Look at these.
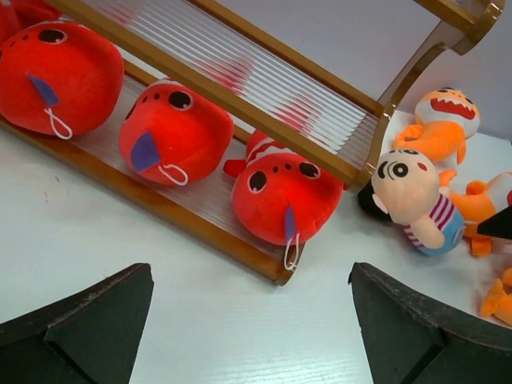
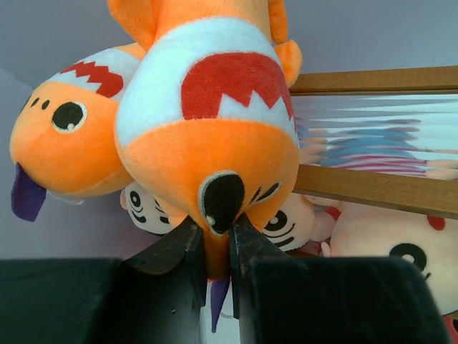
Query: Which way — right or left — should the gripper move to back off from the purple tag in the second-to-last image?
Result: Right.
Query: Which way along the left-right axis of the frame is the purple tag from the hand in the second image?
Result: Left.
